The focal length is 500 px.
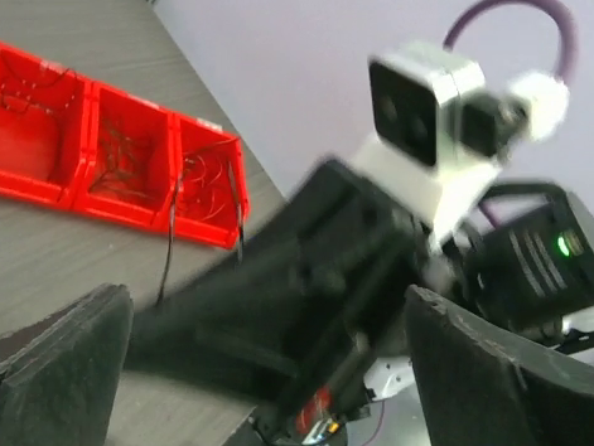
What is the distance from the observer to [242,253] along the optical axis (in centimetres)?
19.6

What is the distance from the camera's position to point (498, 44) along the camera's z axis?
72.5 cm

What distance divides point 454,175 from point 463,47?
2.056 feet

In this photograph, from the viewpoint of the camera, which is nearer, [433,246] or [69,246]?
[433,246]

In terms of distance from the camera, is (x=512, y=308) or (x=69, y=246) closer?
(x=512, y=308)

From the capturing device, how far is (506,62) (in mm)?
727

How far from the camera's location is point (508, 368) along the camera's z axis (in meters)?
0.09

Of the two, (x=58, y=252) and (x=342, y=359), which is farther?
(x=58, y=252)

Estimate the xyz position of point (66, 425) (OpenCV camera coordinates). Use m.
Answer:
(-0.048, 0.042, 0.099)

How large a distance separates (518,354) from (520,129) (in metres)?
0.12

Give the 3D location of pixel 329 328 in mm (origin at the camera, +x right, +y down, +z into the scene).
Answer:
(13, 42, 197)

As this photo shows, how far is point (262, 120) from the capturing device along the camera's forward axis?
0.96m

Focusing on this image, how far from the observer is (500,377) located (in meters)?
0.09

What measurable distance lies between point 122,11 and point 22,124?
1.191ft

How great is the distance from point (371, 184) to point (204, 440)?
505 millimetres

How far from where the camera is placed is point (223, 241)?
0.74 m

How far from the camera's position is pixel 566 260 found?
220mm

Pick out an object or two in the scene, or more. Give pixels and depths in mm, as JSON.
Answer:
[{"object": "red bin", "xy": [88, 156], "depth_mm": 587}]
